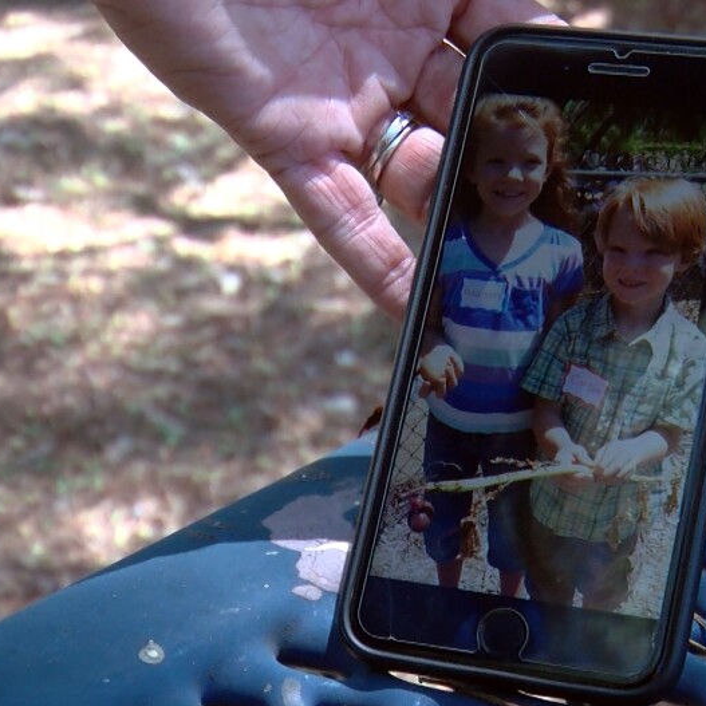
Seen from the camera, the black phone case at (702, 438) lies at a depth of 15.9 inches.
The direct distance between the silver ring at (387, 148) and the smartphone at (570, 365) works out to 5.0 inches.
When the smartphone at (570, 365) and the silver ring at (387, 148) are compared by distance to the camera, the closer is the smartphone.
